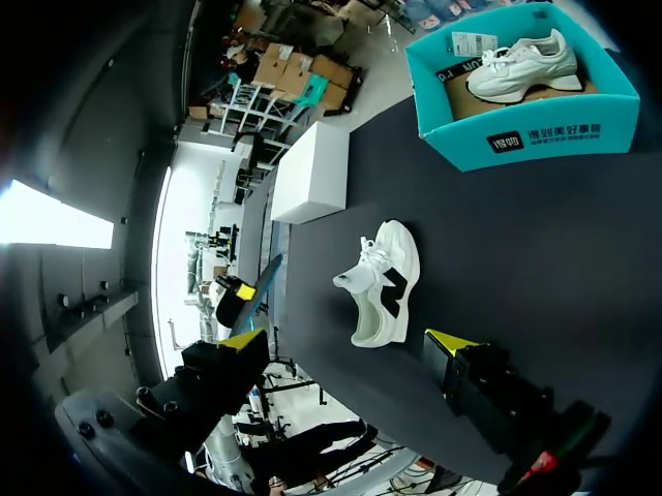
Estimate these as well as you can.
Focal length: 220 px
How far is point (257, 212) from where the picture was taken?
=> 1.84 m.
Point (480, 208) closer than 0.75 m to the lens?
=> Yep.
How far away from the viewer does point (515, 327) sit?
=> 0.28 m.
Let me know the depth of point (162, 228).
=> 3.36 m.
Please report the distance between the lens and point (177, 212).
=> 3.53 m.
